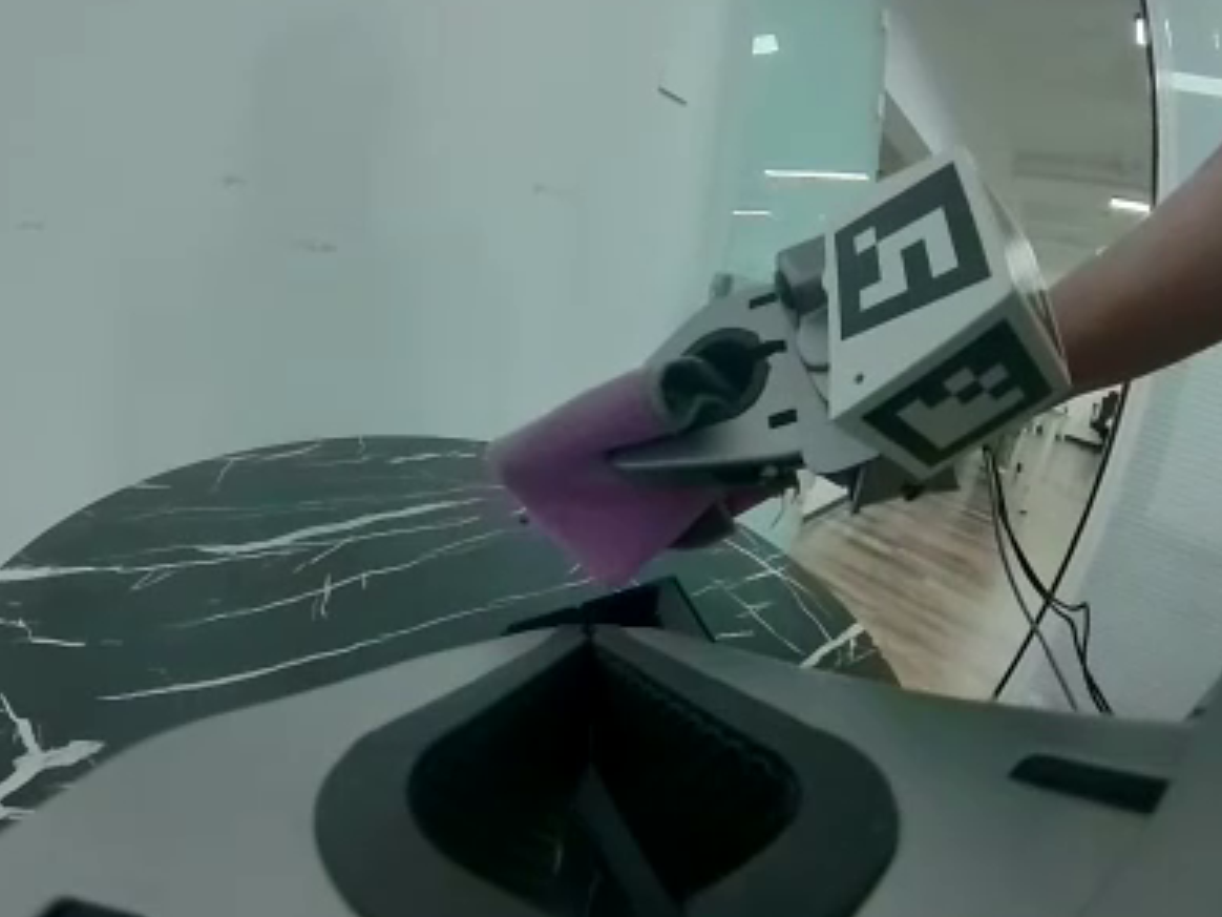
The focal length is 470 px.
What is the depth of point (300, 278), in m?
0.605
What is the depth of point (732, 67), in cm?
94.9
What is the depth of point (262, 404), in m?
0.608
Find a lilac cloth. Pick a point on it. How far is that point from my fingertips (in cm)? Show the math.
Where the fingertips would meet: pixel (619, 620), depth ≈ 11.0 cm
Lilac cloth: pixel (599, 512), depth ≈ 24.2 cm
Forward = object depth - fingertip depth = 24.2 - 11.0 = 13.2 cm
Right of the fingertips ≈ -0.1 cm
Down from the fingertips ≈ 0.3 cm
Distance = sqrt(forward^2 + right^2 + down^2) = sqrt(13.2^2 + (-0.1)^2 + 0.3^2) = 13.2 cm
